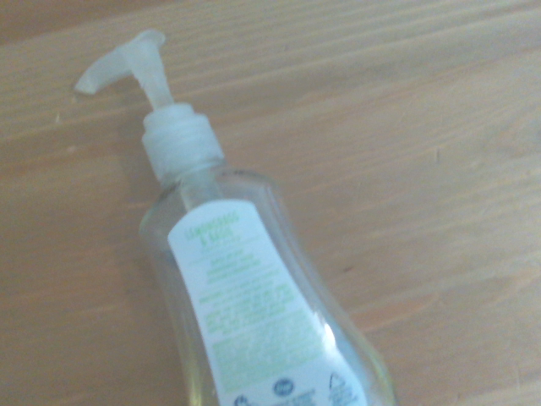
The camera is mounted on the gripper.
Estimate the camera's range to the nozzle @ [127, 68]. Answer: 0.214 meters
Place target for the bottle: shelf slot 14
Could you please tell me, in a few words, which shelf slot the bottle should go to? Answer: Shelf slot 14
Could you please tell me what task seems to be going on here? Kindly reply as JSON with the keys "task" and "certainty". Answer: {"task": "possibly approaching or inspecting a pump bottle", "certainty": "low"}
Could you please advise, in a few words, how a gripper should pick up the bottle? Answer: Grip the body, avoid pressing the pump
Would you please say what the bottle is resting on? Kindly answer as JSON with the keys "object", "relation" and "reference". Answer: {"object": "bottle", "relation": "on", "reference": "wooden surface"}
